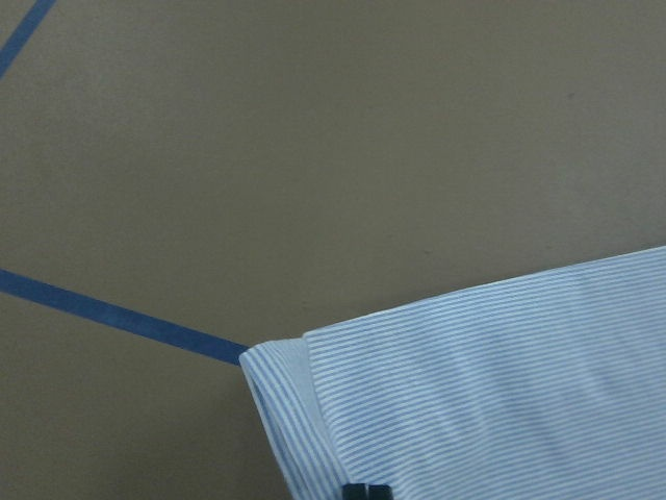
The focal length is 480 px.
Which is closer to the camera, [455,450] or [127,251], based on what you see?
[455,450]

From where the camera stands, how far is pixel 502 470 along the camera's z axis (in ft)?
0.697

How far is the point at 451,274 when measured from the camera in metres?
0.252

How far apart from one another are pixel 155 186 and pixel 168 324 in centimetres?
7.4

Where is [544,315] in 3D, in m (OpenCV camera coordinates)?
(0.106, 0.031, 0.243)

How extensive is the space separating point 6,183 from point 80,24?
10.7 centimetres

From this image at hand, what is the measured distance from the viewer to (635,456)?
0.726ft

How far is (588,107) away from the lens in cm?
29.7

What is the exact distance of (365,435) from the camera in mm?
207

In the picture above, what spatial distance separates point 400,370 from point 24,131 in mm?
231

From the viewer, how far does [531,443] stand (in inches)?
8.60

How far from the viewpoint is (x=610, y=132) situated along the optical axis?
29.2 cm

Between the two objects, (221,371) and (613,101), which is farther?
(613,101)

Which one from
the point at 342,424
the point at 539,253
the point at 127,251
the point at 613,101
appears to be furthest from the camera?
the point at 613,101

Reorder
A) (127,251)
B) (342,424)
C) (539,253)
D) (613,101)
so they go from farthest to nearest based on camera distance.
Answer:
(613,101), (539,253), (127,251), (342,424)

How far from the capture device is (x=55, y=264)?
235mm

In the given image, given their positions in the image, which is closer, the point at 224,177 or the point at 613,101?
the point at 224,177

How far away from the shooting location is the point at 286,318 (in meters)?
0.236

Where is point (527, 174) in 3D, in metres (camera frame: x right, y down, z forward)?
(0.111, -0.045, 0.277)

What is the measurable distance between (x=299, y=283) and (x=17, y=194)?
0.494ft

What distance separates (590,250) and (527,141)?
0.073 metres

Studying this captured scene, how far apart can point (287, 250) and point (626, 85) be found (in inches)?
9.50

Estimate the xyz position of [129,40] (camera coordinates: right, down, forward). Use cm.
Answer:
(-11.9, -12.4, 28.2)
